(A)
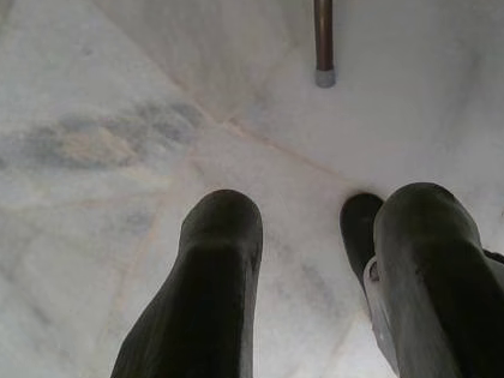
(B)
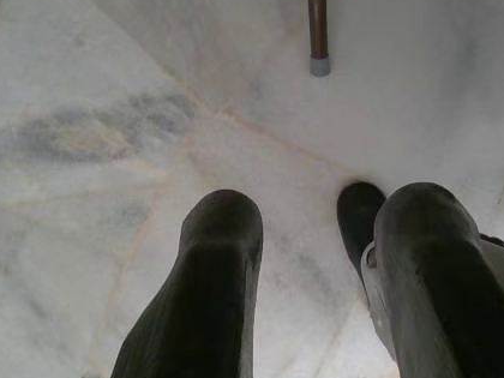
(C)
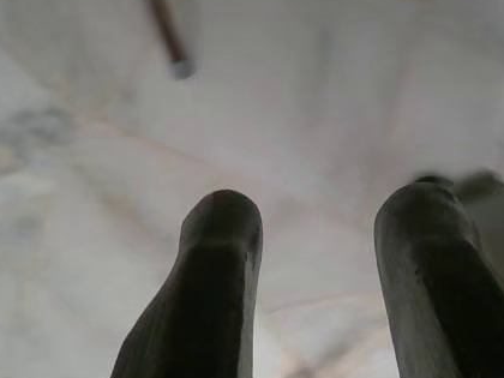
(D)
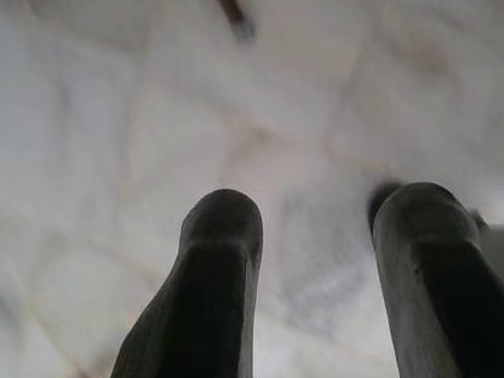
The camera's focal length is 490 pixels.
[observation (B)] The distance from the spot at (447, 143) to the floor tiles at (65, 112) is 46 centimetres.
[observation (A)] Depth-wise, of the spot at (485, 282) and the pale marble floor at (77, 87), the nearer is the spot at (485, 282).
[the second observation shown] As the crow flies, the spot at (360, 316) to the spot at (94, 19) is 48 centimetres.
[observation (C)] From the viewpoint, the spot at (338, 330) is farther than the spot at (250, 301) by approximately 50 centimetres.
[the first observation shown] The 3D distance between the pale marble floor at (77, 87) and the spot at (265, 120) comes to 24 centimetres.
